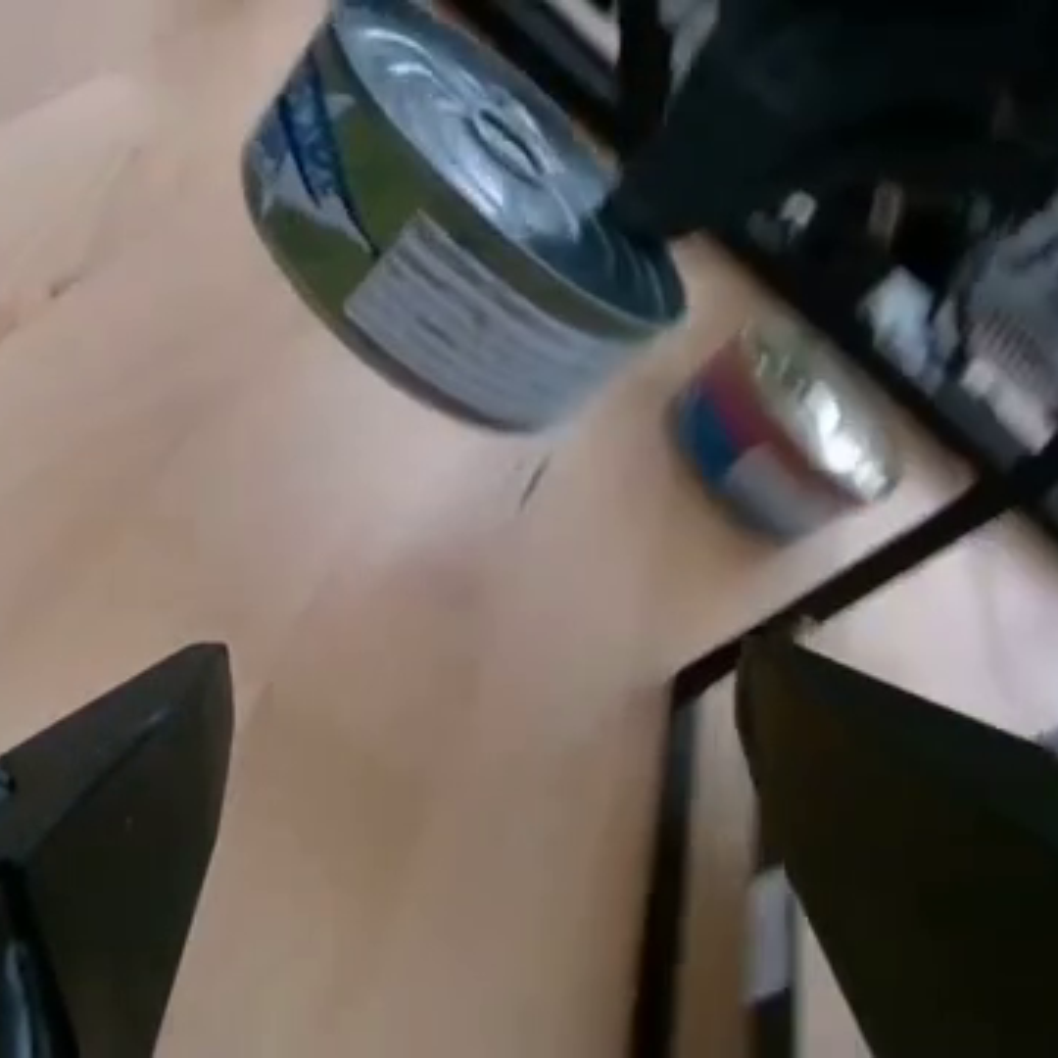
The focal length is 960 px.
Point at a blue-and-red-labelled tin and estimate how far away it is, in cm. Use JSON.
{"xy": [786, 445], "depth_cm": 33.7}
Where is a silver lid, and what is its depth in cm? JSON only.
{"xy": [806, 386], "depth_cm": 36.2}
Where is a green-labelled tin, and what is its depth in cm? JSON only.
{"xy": [427, 180], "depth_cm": 15.0}
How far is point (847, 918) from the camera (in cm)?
8.6
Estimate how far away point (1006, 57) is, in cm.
17.8
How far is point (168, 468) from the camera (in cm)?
22.4
